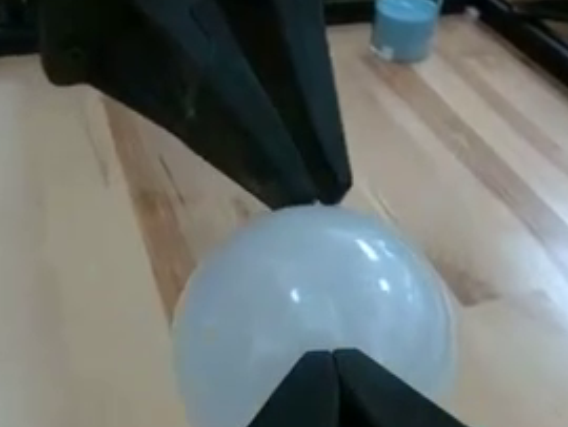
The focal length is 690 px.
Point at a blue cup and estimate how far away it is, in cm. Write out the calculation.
Position in the image: (409, 3)
Edge pixels: (375, 18), (435, 28)
Size in pixels = sqrt((435 - 375)^2 + (28 - 18)^2) = 61 px
Actual size: about 4.5 cm
Distance from the camera = focal length * actual size / size in pixels = 690 * 4.5 / 61 = 50.9 cm
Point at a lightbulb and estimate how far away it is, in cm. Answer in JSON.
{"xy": [316, 282], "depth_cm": 13.3}
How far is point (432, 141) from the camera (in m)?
0.439
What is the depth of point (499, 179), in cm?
41.1
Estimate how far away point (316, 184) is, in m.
0.161
